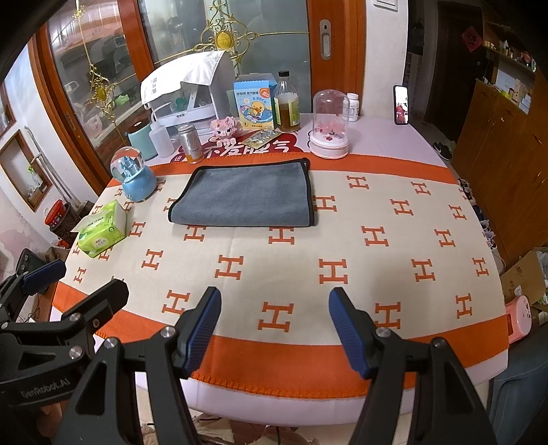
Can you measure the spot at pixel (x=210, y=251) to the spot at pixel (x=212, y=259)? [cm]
About 1.9 centimeters

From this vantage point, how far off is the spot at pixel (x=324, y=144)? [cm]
About 47.0 centimeters

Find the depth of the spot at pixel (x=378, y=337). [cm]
About 7.5 centimeters

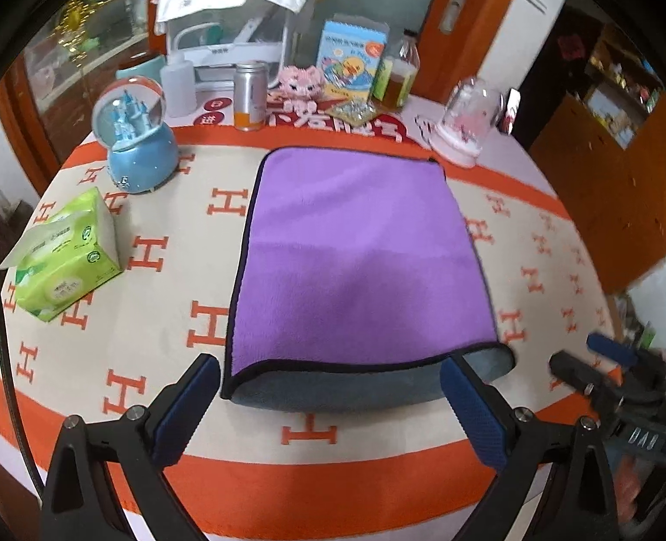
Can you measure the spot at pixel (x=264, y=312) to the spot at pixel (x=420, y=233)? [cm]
About 20.4 centimeters

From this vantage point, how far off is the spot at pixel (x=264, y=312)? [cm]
About 23.0 centimeters

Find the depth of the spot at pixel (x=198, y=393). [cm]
About 8.6 centimeters

